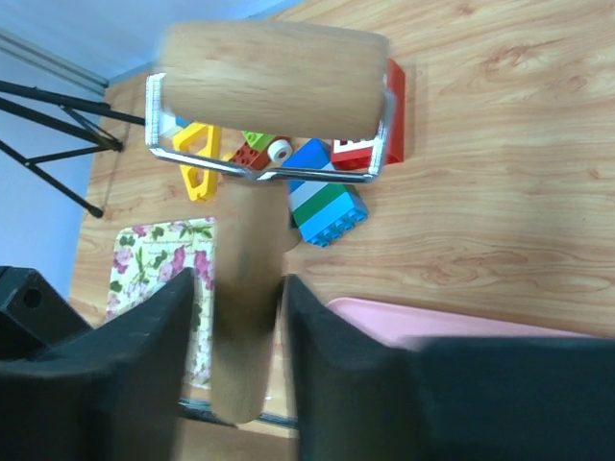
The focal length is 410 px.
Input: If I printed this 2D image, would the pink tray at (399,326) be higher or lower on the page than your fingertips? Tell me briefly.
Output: In the 2D image, the pink tray at (399,326) appears lower than the fingertips.
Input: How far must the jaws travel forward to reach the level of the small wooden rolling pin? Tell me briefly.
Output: 0.7 centimetres along the approach axis.
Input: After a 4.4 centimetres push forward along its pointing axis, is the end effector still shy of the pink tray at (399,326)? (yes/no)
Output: Yes
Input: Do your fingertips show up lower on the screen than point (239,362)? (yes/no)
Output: No.
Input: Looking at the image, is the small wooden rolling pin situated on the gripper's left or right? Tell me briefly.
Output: My answer: right.
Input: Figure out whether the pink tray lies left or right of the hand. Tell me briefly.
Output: My answer: right.
